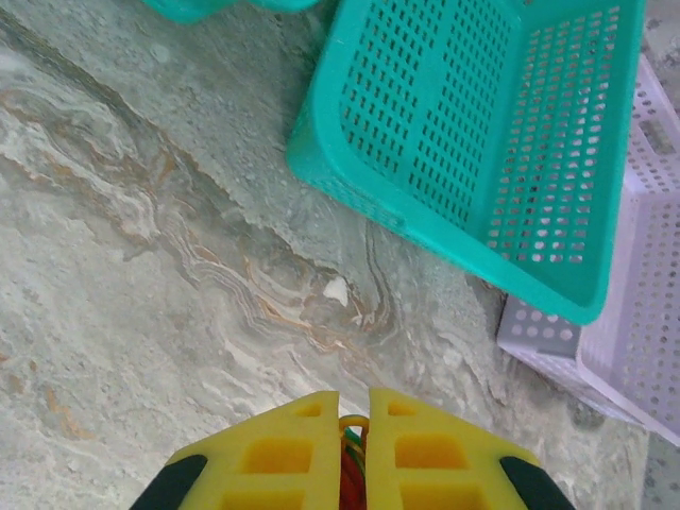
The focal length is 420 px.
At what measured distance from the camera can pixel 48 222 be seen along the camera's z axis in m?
0.20

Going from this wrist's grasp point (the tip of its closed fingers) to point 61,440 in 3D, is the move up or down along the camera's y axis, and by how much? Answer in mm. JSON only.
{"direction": "down", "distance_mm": 53}

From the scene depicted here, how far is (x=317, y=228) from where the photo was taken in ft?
0.93

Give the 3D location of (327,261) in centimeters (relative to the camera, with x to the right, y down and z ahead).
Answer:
(-1.2, 0.4, 28.9)

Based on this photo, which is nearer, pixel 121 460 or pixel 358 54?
pixel 121 460

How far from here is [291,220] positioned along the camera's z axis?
274 millimetres

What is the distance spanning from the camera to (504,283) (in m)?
0.23

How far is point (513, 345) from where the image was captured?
37.3cm

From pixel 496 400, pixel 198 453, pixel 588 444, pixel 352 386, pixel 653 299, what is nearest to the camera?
pixel 198 453

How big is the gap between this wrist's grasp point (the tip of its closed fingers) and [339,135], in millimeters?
114

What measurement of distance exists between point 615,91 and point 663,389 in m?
0.34

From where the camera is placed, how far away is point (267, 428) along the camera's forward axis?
0.07 m

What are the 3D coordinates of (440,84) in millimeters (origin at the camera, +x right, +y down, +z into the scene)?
(82, -147, 356)

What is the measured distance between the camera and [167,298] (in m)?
0.23

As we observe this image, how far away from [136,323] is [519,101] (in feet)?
1.25

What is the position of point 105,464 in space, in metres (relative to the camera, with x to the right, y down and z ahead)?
(-0.120, 0.105, 0.207)

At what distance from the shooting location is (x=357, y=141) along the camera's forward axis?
303 millimetres

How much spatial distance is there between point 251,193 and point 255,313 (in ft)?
0.24

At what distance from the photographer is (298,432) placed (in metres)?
0.07

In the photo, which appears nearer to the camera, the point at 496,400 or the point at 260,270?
the point at 260,270

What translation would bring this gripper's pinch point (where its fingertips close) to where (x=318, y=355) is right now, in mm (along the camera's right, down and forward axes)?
(-19, 32, 188)

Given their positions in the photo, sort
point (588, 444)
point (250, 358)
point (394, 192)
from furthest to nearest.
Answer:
point (588, 444) → point (250, 358) → point (394, 192)

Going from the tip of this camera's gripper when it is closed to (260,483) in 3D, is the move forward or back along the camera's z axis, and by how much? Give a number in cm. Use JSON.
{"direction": "back", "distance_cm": 3.5}

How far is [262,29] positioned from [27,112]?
0.14 m

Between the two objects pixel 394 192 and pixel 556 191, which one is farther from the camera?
pixel 556 191

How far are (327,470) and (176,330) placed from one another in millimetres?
193

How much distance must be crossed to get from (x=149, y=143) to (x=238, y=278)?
0.09 meters
